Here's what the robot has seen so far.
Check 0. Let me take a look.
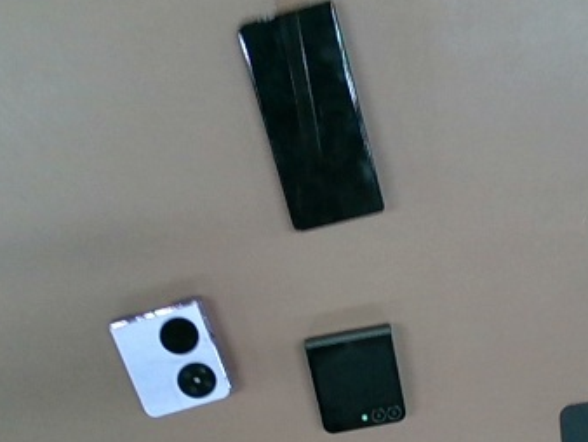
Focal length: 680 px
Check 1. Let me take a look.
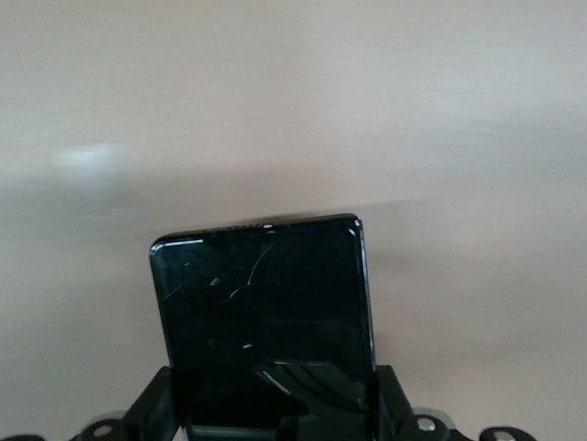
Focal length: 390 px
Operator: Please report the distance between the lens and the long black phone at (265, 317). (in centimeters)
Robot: Somewhere near 12.9 cm.
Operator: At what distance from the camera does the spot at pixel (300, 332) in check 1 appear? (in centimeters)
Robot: Estimated at 12.8 cm.
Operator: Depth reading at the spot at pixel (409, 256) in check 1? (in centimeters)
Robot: It's roughly 16.7 cm from the lens.
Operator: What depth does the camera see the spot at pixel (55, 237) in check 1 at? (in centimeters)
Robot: 16.2 cm, roughly.
